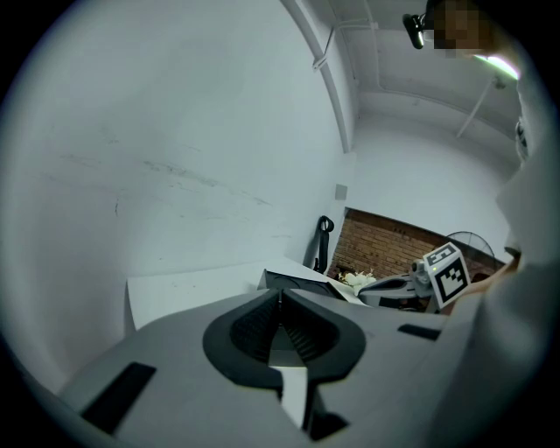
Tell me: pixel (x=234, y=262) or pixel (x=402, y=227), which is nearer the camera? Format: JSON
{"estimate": "pixel (x=234, y=262)"}
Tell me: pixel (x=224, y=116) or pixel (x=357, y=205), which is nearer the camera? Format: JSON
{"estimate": "pixel (x=224, y=116)"}
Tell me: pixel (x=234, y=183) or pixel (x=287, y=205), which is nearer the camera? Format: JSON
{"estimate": "pixel (x=234, y=183)"}
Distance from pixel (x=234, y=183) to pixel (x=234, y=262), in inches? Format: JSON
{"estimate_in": 12.7}
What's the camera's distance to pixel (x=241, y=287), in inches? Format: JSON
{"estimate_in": 15.7}
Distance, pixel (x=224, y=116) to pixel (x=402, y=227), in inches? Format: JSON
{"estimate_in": 87.5}
